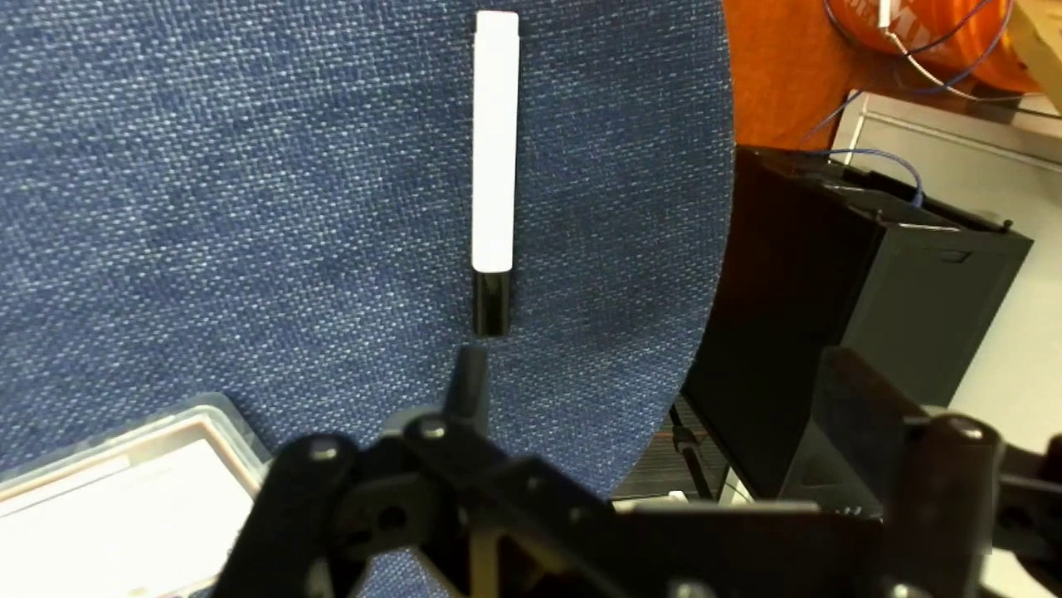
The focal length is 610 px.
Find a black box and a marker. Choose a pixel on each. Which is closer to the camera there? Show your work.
Black box: pixel (922, 300), depth ~ 73.2 cm
Marker: pixel (496, 142), depth ~ 25.2 cm
Depths: 25.2 < 73.2
Answer: marker
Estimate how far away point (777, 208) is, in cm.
85.8
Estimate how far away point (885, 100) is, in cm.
99.0
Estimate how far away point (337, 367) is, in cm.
29.4
